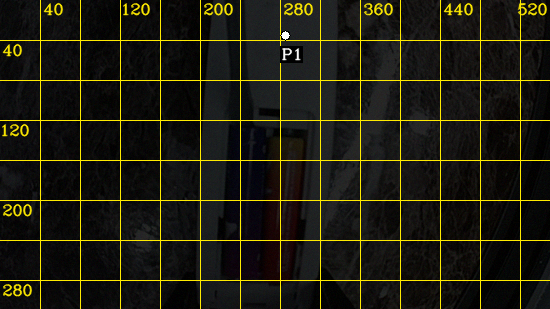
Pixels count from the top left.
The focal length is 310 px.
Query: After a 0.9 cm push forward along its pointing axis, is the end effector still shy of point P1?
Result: Yep.
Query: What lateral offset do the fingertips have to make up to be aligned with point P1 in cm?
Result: Right: 0.7 cm.
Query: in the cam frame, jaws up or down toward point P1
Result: Up.
